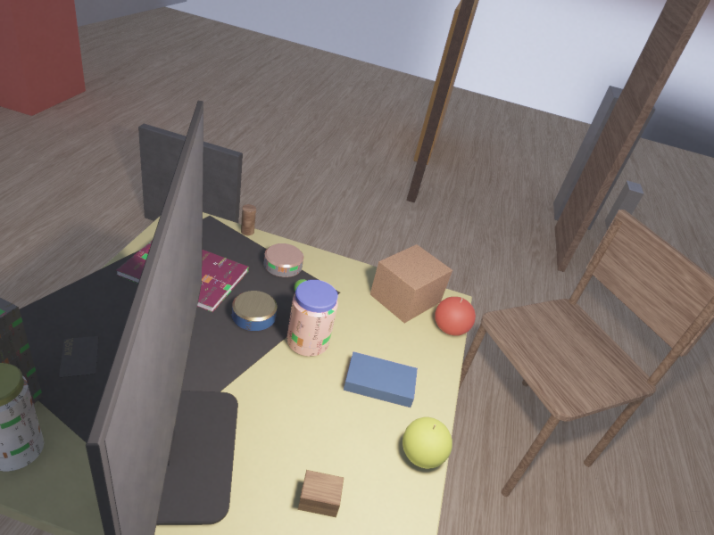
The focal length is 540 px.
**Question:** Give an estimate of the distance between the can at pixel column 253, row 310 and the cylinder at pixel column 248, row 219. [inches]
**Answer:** 11.5 inches

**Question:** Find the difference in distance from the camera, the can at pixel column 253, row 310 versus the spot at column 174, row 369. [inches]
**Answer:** 14.0 inches

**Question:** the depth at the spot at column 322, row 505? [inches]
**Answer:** 30.1 inches

